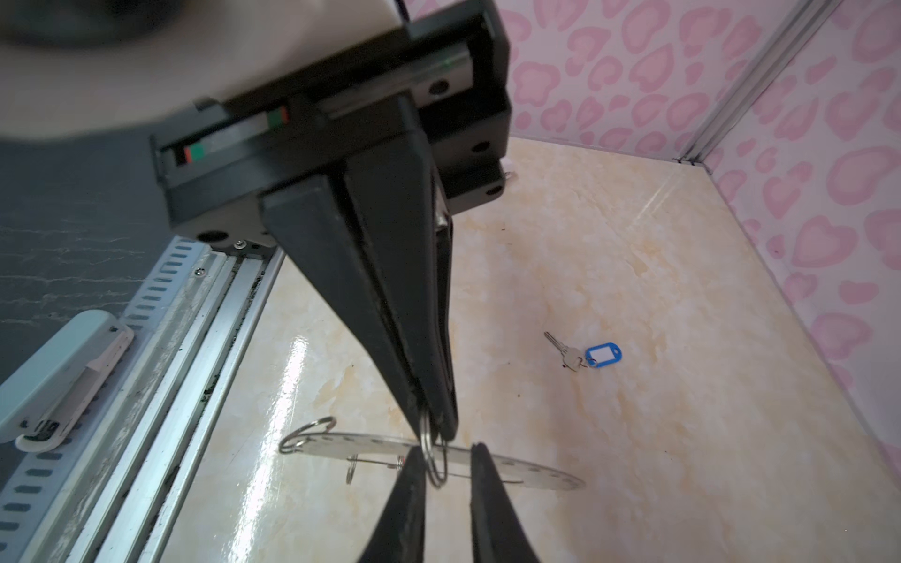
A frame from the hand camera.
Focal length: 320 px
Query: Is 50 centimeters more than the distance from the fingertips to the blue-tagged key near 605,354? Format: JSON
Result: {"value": true}
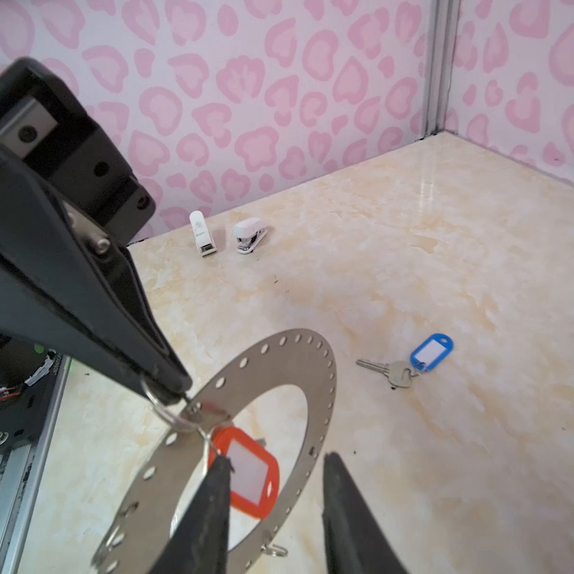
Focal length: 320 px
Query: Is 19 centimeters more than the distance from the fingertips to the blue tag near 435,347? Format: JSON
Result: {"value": false}
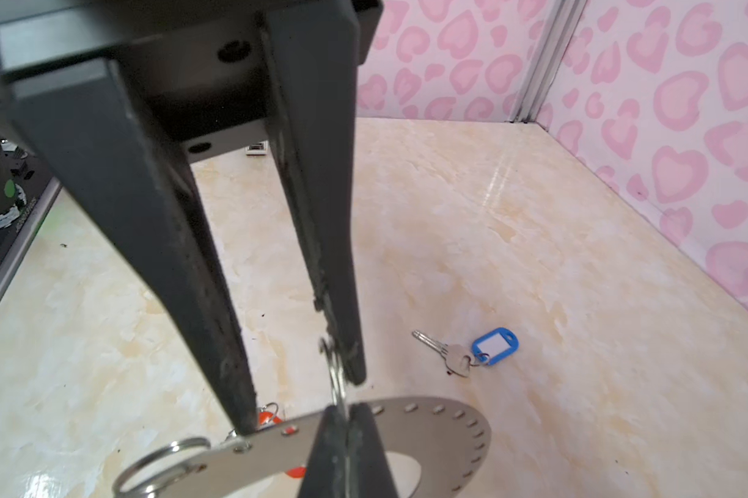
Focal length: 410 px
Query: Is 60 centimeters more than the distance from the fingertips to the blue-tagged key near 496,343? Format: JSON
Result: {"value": true}
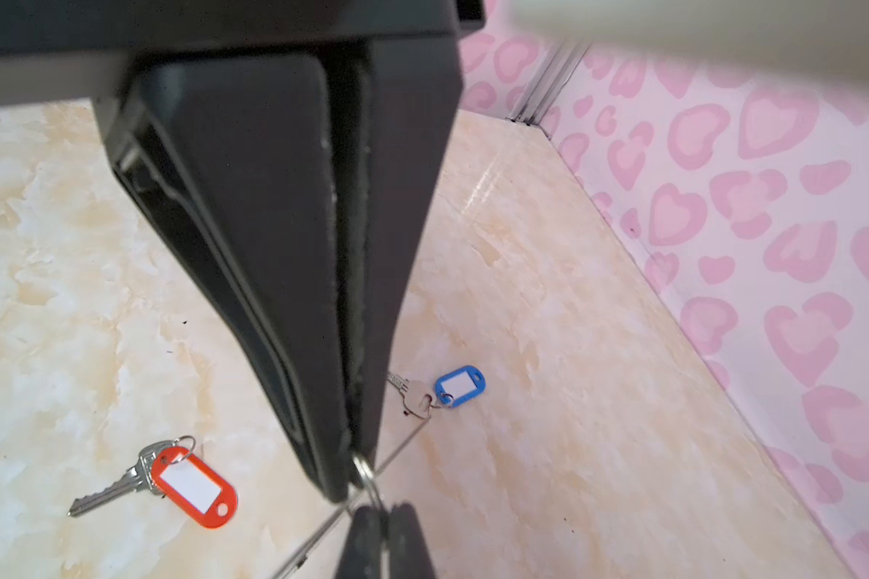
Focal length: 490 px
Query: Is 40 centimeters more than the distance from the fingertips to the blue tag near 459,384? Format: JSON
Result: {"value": true}
